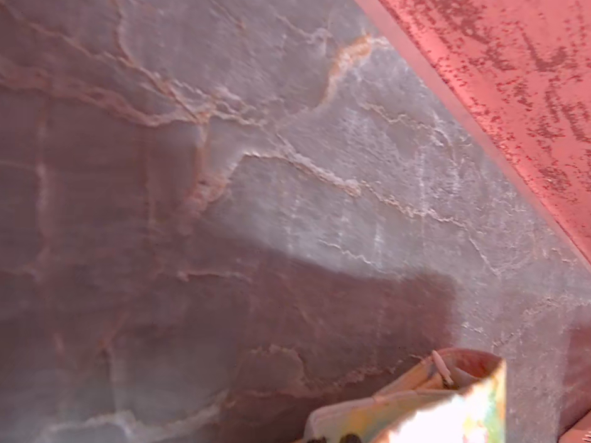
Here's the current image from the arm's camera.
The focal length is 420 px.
Input: Tell me the distance between the camera and the spot at column 151, row 280. Measure in metres.
Output: 0.112 m
Input: Is the spot at column 565, row 314 set back farther from the camera than the spot at column 259, row 381?
Output: Yep
Input: Please determine how far apart the spot at column 589, row 95 and the spot at column 269, row 176 are. Measure in metres.
Output: 0.200 m
Input: what depth is the spot at column 269, row 176 at
Measure in metres.
Output: 0.137 m
Input: Depth reading at the spot at column 589, row 95 (metres)?
Output: 0.223 m
Input: Estimate the distance between the camera and the spot at column 344, row 386. Measure in metres.
Output: 0.166 m
